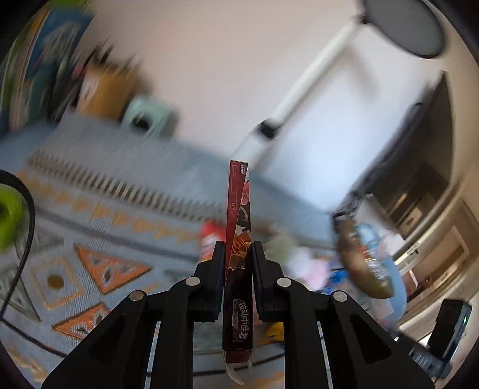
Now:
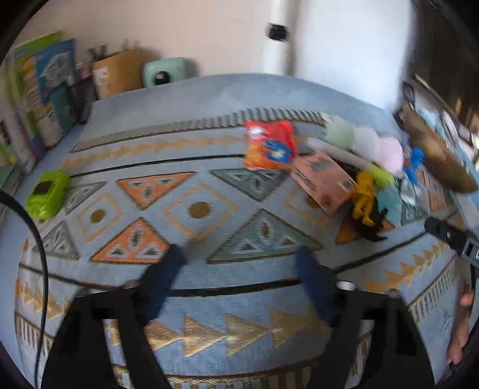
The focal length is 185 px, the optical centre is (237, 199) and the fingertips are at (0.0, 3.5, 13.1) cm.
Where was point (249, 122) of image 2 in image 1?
[208, 219]
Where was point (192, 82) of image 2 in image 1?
[168, 144]
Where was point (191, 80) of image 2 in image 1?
[167, 140]
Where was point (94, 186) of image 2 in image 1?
[50, 238]
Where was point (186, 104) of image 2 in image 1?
[153, 169]
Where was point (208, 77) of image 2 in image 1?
[184, 146]
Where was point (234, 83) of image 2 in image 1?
[205, 164]
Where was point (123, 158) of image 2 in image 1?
[81, 215]
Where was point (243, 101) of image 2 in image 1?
[207, 190]
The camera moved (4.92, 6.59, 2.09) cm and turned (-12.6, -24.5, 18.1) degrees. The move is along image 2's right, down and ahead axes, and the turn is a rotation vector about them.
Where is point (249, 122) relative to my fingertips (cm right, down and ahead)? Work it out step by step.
Same point in image 1: (208, 219)
Lens distortion: too large to triangulate
Estimated depth ≈ 19.8 cm
Right of the camera ≈ 1.4 cm
Down from the camera ≈ -8.9 cm
Offset = (right, down, depth) − fingertips = (1.4, -8.9, 19.8) − (0.0, 3.5, 13.1) = (1.4, -12.4, 6.7) cm
Would the fingertips close on that exact spot? no
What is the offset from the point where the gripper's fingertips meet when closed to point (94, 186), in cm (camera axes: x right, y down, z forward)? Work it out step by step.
Same point in image 1: (50, 238)
Lens distortion: too large to triangulate
Estimated depth ≈ 15.4 cm
Right of the camera ≈ -15.3 cm
Down from the camera ≈ -1.5 cm
Offset = (right, down, depth) − fingertips = (-15.3, -1.5, 15.4) − (0.0, 3.5, 13.1) = (-15.3, -5.0, 2.3) cm
Would the fingertips close on that exact spot? no
